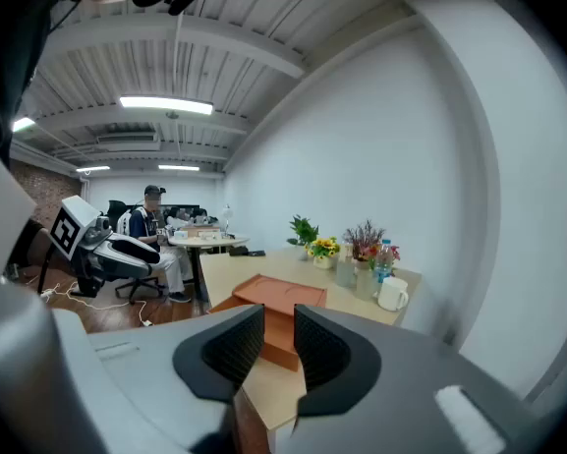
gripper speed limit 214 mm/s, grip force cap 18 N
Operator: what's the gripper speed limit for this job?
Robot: The gripper speed limit is 214 mm/s.
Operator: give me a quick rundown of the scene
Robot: An indoor workspace with white walls, a ribbed ceiling and strip lights. A light wood table nearby holds an orange-brown box-like item and several potted or vased plants, with black gripper fingers in front. Further back, a person in a cap sits by another table, with a robot arm carrying a black and white marker to the left.
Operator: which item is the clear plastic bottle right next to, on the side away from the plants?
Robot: A white mug.
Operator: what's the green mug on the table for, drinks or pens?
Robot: The mug is white, not green; its use isn't clear.
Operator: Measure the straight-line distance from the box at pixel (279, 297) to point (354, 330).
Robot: ~0.36 metres
